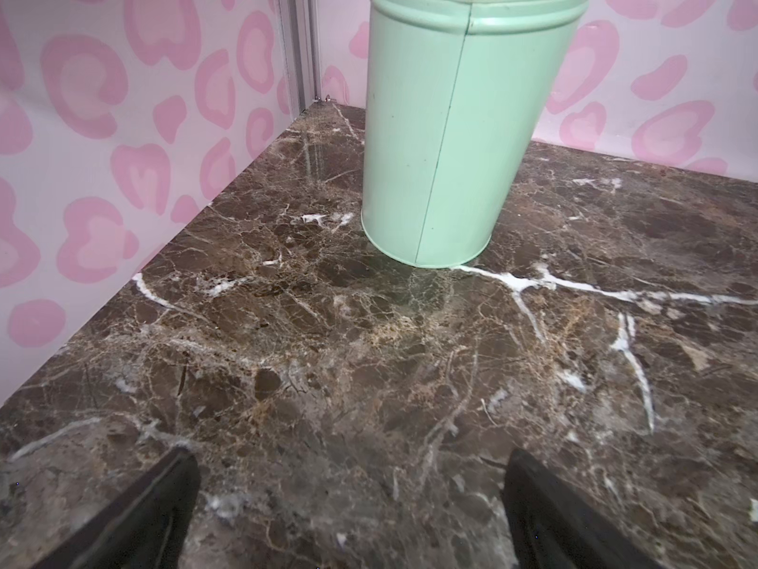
whats the distance to the mint-green pencil cup at (x=463, y=68) from the gripper fingers
I need it in cm. Say it as you would aloud.

fifteen centimetres

